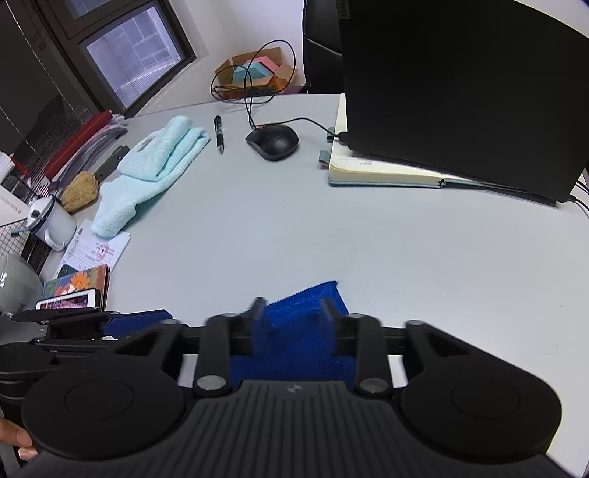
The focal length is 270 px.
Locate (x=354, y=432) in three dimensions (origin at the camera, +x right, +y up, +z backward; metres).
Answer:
(0.012, -0.036, -0.042)

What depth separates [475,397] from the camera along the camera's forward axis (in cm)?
4.5

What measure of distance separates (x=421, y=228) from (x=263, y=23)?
164.4 cm

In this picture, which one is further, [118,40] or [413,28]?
[118,40]

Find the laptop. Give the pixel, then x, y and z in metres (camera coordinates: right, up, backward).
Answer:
[459,92], at (0.162, 0.141, -0.199)

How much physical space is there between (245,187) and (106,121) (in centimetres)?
60.4

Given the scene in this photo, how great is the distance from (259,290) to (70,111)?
3.975 ft

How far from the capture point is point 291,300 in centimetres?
27.0

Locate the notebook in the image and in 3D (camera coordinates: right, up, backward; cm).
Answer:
(383, 172), at (10.9, 7.9, -30.7)

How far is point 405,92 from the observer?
22.8 cm

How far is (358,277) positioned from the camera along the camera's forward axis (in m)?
0.27

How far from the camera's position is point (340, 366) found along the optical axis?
20.0cm

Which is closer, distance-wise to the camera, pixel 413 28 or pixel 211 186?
pixel 413 28

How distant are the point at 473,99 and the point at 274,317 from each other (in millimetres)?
294

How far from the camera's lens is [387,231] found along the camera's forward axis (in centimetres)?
28.8

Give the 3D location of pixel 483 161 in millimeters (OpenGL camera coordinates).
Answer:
(219, 88, -249)

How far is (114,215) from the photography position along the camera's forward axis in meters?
0.39

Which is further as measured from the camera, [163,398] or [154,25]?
[154,25]

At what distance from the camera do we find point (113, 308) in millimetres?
331
